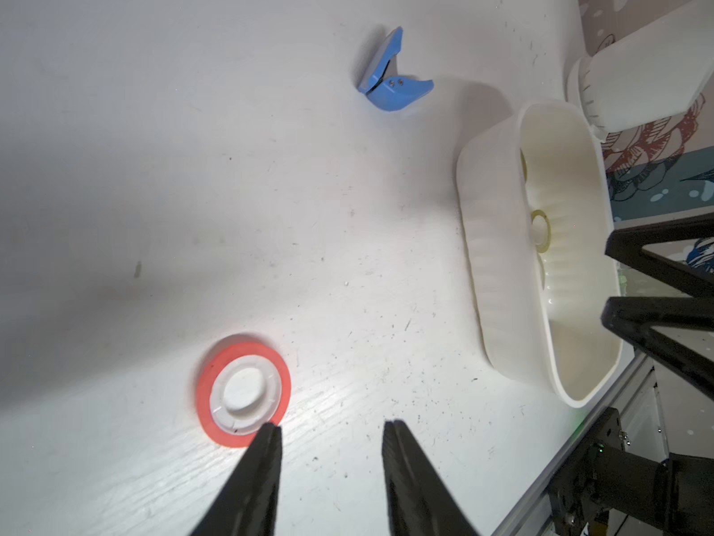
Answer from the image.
Depth of the spot at pixel (69, 394) from the viewer? I need it in cm. Leave out the unit. Answer: 13
Tell me which of the spot at pixel (381, 54) and the spot at pixel (60, 446) is more distant from the lens. Answer: spot at pixel (381, 54)
closer one? the spot at pixel (161, 24) / the spot at pixel (613, 240) Answer: spot at pixel (161, 24)
